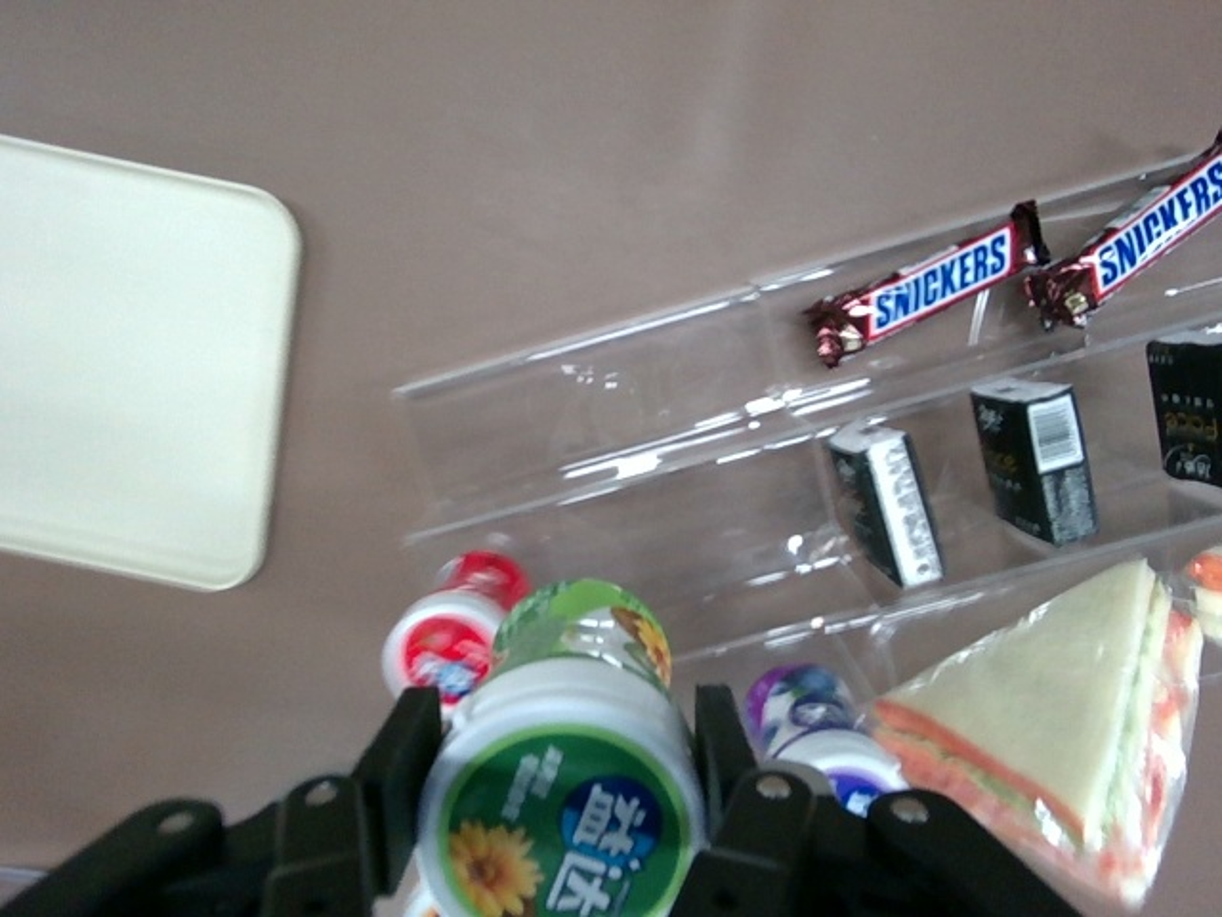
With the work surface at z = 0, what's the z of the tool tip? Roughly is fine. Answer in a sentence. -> I'd estimate 33cm.
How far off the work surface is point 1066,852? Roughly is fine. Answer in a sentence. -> Its height is 24cm.
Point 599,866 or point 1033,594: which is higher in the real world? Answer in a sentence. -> Point 599,866 is higher.
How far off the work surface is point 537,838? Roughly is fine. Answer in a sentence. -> Its height is 36cm.
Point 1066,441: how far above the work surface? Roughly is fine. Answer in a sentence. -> It's 14cm up.
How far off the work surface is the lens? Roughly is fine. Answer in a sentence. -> It's 48cm up.
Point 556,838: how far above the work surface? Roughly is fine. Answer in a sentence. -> It's 36cm up.
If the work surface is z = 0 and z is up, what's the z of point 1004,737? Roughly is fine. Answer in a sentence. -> Its height is 21cm.
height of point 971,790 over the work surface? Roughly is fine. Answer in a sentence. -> It's 21cm up.
